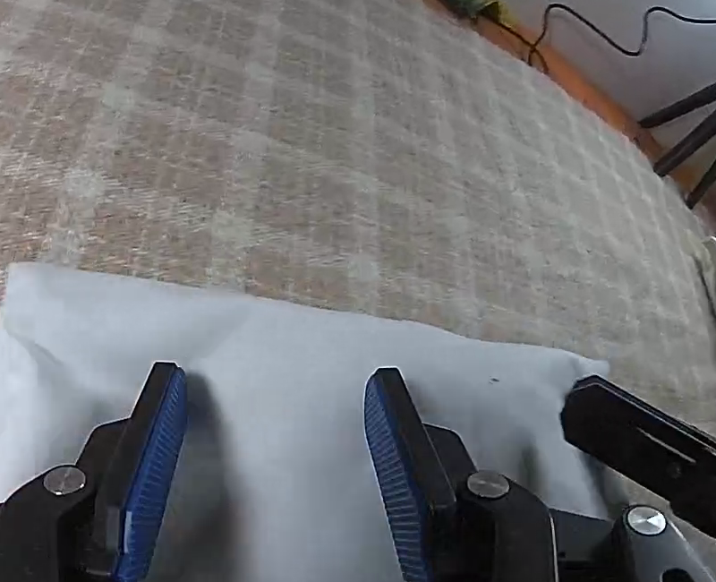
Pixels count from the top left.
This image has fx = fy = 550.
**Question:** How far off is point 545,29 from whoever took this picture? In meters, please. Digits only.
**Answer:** 0.434

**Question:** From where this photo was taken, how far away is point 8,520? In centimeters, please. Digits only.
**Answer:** 6.4

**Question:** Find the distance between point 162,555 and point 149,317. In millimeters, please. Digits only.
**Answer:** 58

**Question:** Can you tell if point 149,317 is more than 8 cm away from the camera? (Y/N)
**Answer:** Y

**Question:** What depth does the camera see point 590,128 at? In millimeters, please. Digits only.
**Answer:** 397

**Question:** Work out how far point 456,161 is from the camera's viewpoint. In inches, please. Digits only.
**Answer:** 10.1

